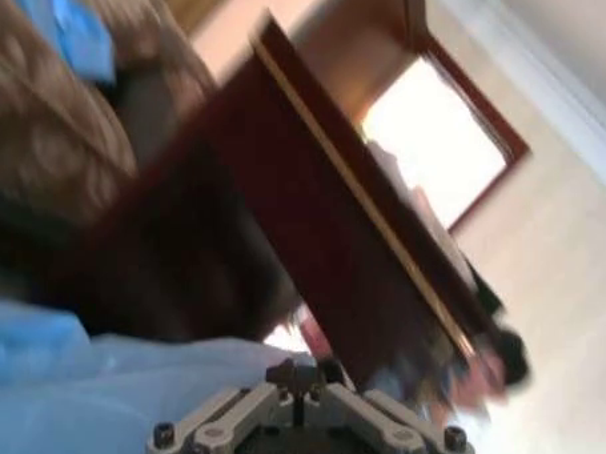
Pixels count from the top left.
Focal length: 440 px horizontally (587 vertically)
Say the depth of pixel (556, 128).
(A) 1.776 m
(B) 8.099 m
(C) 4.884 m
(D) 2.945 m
(D)
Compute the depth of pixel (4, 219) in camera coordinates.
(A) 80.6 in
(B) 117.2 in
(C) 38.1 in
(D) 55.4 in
(C)
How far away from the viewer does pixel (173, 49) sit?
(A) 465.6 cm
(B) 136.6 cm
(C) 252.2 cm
(B)
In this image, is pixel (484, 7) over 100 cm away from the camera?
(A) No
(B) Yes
(B)
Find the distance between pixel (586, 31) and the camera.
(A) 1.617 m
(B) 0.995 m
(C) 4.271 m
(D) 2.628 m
(D)
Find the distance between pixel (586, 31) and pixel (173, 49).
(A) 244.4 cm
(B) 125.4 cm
(A)
